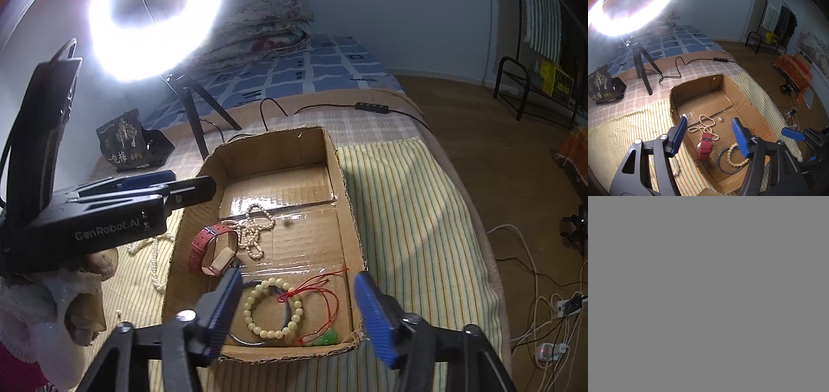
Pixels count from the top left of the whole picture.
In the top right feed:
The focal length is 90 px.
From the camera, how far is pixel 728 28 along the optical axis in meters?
1.451

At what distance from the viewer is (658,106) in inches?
9.62

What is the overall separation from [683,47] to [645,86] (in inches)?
15.86

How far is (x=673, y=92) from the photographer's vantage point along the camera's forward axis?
221 millimetres

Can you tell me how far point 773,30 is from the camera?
1.221 m

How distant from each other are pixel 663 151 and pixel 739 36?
2.196 metres

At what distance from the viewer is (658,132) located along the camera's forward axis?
0.199 m

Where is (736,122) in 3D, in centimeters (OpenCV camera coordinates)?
(3.4, 3.2, 10.5)

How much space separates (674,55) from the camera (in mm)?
430

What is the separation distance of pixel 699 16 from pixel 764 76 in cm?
135.4

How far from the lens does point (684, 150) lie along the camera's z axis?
0.184 m

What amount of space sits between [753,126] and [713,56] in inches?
15.36

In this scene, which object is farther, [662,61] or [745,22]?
[745,22]

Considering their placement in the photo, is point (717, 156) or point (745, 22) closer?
point (717, 156)

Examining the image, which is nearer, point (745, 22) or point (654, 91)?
point (654, 91)

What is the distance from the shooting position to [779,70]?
1.179m

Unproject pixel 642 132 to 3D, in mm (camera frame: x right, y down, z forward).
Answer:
(-179, 101, 188)
